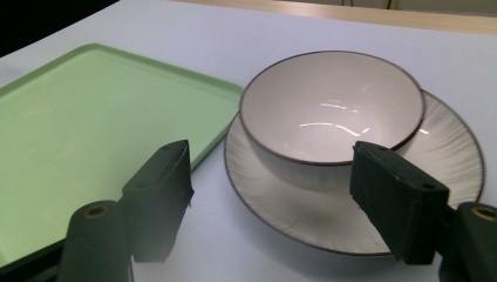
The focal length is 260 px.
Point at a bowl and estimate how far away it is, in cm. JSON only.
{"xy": [336, 85], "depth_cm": 19.7}
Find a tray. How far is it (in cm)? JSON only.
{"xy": [109, 102], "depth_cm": 33.3}
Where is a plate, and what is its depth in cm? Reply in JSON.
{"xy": [320, 217], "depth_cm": 17.9}
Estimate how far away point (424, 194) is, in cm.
6.4
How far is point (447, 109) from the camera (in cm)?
19.7
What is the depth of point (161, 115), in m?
0.30
